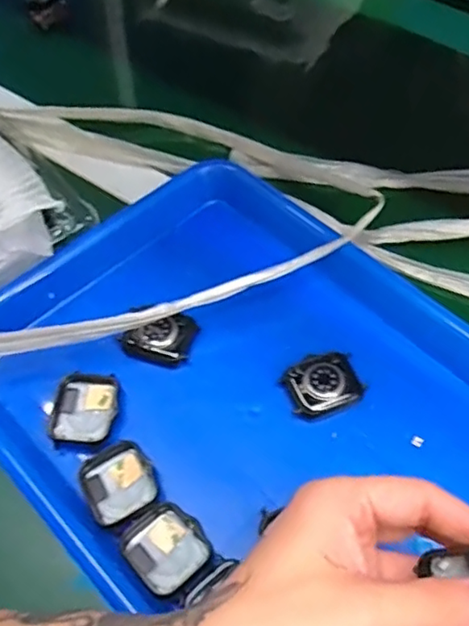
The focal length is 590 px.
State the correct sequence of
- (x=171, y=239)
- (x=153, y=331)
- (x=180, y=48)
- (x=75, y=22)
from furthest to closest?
(x=180, y=48) → (x=75, y=22) → (x=171, y=239) → (x=153, y=331)

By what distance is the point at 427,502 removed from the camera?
22.7 centimetres

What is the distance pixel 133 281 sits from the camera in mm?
426

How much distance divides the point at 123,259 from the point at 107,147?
0.131 meters

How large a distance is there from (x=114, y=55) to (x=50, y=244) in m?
0.772

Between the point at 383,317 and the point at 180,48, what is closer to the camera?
the point at 383,317

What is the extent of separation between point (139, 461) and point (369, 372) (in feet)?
0.488

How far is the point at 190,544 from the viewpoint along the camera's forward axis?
0.309 meters

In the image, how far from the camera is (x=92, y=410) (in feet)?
1.164

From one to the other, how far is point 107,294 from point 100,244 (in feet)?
0.118

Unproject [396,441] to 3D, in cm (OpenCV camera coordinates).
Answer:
(9.6, 7.6, 34.0)

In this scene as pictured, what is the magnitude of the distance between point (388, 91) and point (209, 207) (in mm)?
1921

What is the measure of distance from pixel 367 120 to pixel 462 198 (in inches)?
72.74

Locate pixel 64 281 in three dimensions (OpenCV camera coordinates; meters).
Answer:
(-0.114, -0.021, 0.400)

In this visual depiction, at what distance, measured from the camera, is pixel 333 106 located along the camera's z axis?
214.8cm

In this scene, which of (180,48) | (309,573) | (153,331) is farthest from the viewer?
(180,48)

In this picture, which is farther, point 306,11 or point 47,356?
point 306,11

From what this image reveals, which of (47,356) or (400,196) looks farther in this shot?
(400,196)

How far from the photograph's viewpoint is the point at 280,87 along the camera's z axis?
2.023 meters

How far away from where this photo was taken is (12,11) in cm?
90.3

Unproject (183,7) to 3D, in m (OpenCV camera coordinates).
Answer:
(-0.074, -0.446, 0.886)

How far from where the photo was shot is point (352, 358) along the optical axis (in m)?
0.366

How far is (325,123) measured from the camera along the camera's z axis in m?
2.134
